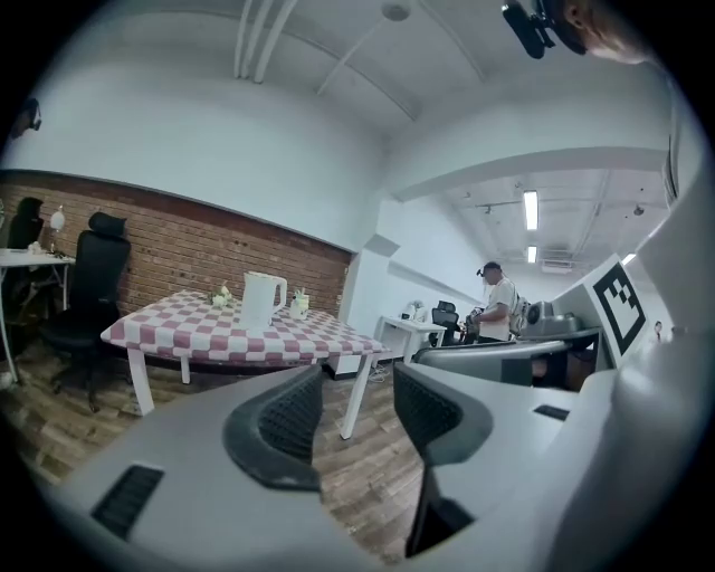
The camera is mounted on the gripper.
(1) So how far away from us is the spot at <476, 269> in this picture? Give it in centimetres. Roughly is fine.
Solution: Close to 394 centimetres.
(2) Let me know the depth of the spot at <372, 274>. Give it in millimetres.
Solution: Around 1809 millimetres.
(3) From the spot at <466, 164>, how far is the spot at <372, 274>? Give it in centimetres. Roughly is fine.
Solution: That's roughly 134 centimetres.
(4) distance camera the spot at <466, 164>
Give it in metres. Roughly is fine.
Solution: Close to 1.04 metres.
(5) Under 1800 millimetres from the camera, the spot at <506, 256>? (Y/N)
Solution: N
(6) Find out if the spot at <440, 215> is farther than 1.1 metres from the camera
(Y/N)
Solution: Y
